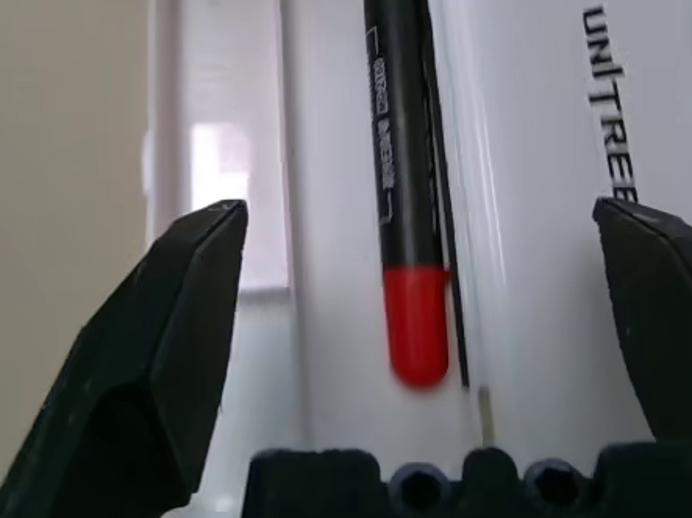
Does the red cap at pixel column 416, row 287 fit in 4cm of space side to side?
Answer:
Yes.
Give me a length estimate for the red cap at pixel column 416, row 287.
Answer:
Approximately 3.3cm.
